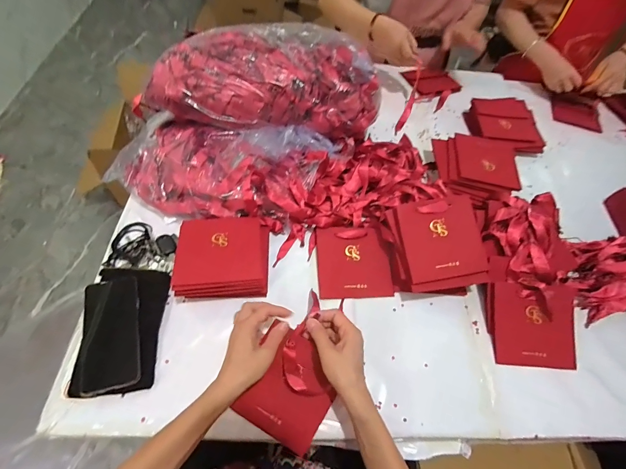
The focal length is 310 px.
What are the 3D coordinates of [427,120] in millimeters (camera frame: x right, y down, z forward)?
(312, -312, 843)

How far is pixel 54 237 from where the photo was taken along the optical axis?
1456 millimetres

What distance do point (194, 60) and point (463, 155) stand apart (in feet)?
1.939

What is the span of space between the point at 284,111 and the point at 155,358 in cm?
51.5

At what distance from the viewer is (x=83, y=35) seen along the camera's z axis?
2.051 meters

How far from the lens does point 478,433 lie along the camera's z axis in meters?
0.472

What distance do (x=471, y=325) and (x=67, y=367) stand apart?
66.3cm

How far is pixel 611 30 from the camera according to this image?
0.895 metres

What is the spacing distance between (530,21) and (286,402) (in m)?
1.194

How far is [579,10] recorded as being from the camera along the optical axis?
0.845 m

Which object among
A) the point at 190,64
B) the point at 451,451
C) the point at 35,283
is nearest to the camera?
the point at 451,451

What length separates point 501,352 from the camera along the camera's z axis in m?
0.529

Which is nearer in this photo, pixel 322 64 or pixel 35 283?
pixel 322 64

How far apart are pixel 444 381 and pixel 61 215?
5.885 feet

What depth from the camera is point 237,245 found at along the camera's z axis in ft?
1.777

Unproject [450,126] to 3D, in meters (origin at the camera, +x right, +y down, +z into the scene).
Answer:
(0.371, -0.292, 0.834)

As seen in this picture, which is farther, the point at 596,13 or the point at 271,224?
the point at 596,13

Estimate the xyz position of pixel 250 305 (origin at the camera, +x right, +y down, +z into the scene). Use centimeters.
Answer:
(-9.5, 10.8, 47.0)

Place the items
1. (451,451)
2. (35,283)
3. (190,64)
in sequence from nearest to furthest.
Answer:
(451,451)
(190,64)
(35,283)

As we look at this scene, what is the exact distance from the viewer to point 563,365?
529 millimetres

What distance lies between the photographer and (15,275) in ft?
4.328

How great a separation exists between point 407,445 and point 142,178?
67.3cm

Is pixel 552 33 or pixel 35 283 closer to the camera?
pixel 552 33
